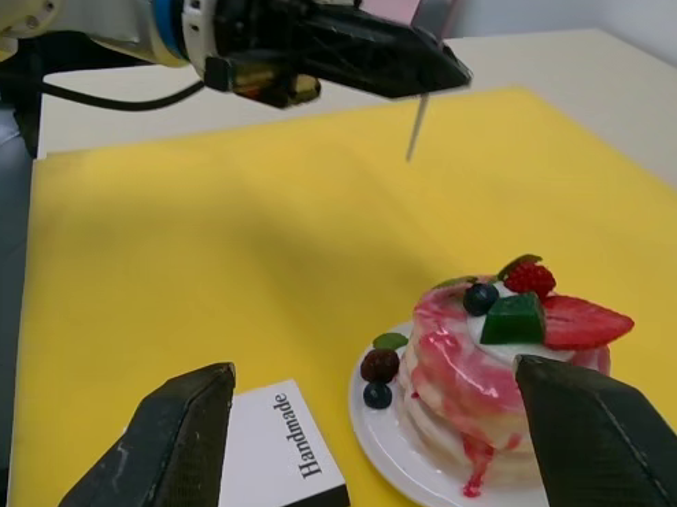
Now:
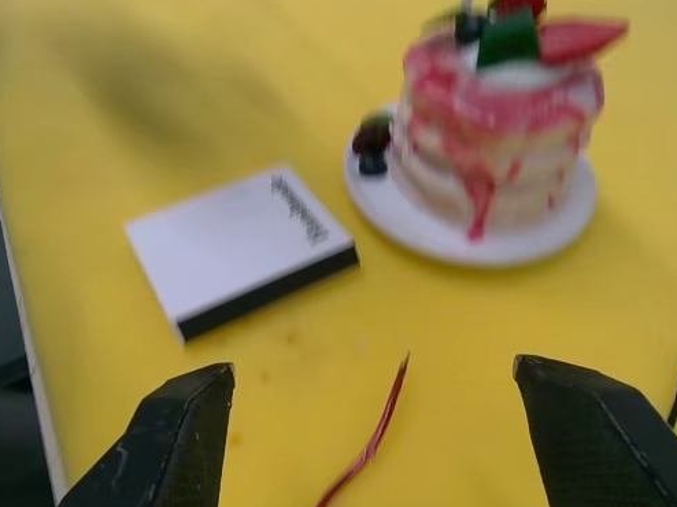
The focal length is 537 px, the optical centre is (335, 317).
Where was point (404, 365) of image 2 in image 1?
out of view
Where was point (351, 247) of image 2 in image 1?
[342, 487]
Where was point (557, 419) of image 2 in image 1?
on the gripper
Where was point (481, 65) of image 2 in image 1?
[485, 342]
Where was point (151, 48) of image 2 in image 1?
[193, 231]
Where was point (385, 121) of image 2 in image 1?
[396, 348]
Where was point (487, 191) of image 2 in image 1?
[485, 454]
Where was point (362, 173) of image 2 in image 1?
[366, 400]
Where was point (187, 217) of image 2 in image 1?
hidden
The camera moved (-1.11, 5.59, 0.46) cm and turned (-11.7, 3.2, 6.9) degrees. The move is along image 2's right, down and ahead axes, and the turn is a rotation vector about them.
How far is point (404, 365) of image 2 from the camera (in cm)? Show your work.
In image 1: out of view, so can't triangulate
Depth ≈ 21.5 cm
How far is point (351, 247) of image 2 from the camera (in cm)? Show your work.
In image 1: (342, 487)
Lens distortion: small
Without the rotation = (342, 487) rotated by (11.7, -3.2, -6.9) degrees = (325, 372)
Disparity in y = 372 - 247 = 125 px
Pixels from centre = 372 - 317 = 55 px
Depth = (focal length · move down - pixels from centre · move ahead) / disparity = (537 · 5.59 - 55 · 0.46) / 125 = (3001.83 - 25.3) / 125 = 2976.53 / 125 = 23.8 cm
